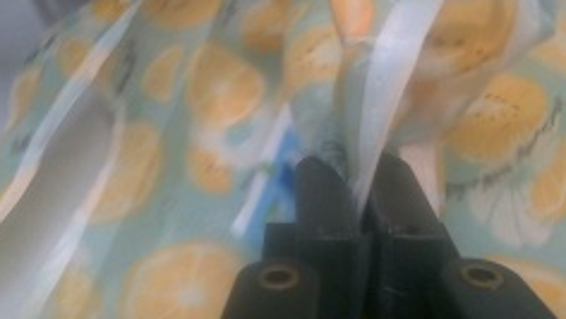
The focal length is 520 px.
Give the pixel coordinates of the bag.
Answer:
(394, 32)

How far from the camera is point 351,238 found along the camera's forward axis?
7.9cm

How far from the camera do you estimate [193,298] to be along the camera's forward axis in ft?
0.630

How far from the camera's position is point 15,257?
0.688 feet

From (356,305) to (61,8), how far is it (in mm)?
318

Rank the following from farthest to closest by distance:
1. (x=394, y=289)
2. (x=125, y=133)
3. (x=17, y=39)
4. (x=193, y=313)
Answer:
(x=17, y=39) > (x=125, y=133) > (x=193, y=313) > (x=394, y=289)

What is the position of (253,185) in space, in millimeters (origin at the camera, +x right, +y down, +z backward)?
(-12, 11, -215)

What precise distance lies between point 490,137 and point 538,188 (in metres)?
0.028

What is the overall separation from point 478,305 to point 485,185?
0.151 meters

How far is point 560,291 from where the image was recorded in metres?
0.180

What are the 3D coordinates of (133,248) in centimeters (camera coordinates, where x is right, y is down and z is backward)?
(-5.9, 3.5, -20.6)

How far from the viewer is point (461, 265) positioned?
7.3 centimetres

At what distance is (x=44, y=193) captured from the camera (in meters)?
0.218

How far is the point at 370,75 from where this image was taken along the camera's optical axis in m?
0.103

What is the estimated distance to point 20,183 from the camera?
218mm

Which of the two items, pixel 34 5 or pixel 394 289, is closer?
pixel 394 289

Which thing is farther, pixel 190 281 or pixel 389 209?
pixel 190 281

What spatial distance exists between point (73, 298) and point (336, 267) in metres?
0.149
